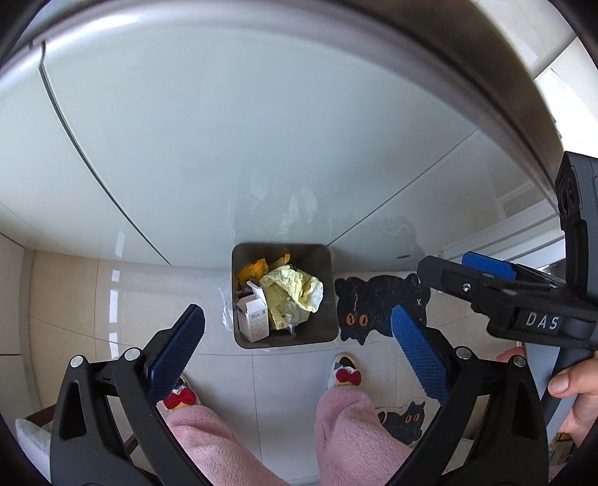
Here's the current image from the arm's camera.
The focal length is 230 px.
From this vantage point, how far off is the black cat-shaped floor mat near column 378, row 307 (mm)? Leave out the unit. 872
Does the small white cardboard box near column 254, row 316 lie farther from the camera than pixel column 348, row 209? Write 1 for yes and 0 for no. 1
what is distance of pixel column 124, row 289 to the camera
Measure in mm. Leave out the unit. 605
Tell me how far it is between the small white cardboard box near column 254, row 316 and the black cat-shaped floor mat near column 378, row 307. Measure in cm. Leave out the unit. 63.5
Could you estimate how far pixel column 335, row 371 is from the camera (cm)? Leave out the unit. 68.2
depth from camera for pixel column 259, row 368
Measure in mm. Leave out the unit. 673
